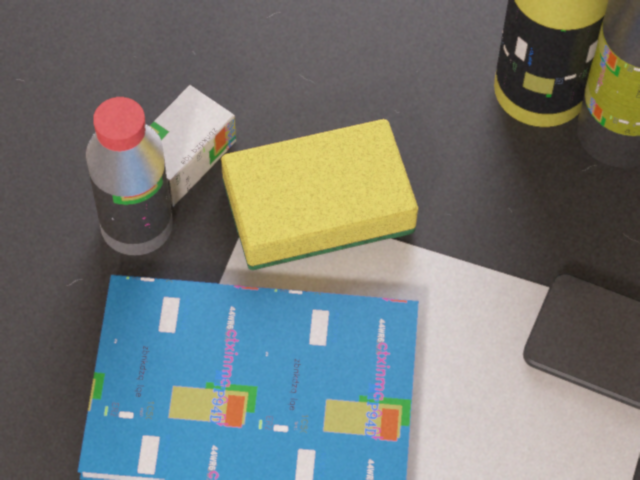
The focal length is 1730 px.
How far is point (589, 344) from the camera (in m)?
1.092
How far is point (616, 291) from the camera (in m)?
1.121
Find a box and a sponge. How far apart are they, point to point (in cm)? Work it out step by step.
Box: pixel (192, 139), depth ≈ 113.6 cm
Sponge: pixel (319, 194), depth ≈ 111.8 cm
Difference across the image ≈ 9.1 cm
Depth difference = 113.6 - 111.8 = 1.8 cm
Distance = √(difference across the image² + depth difference²) = √(9.1² + 1.8²) = 9.3 cm
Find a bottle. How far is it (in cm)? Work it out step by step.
Position in the image: (129, 179)
Edges: (91, 183), (165, 168)
Size in pixels = √((165 - 91)² + (183 - 168)²) = 76 px
True size ≈ 4.7 cm
Distance = focal length × true size / size in pixels = 1730 × 4.7 / 76 = 107.0 cm
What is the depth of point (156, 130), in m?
1.139
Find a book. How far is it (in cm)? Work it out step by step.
Position in the image: (249, 384)
Edges: (94, 376), (411, 399)
Size in pixels = √((411 - 94)² + (399 - 376)²) = 318 px
True size ≈ 19.7 cm
Distance = focal length × true size / size in pixels = 1730 × 19.7 / 318 = 107.2 cm
